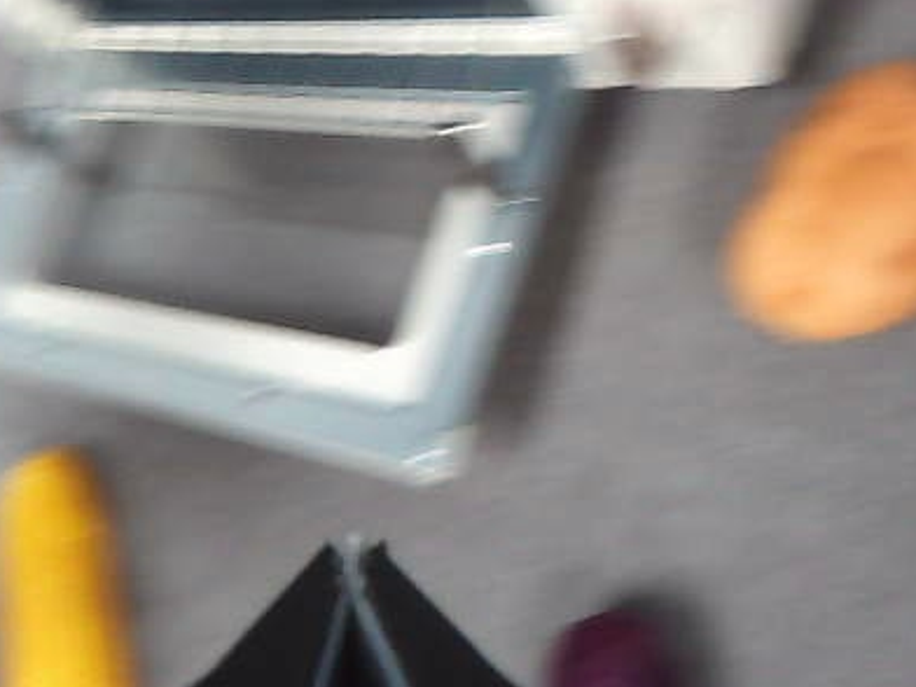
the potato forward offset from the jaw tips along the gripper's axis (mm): 190
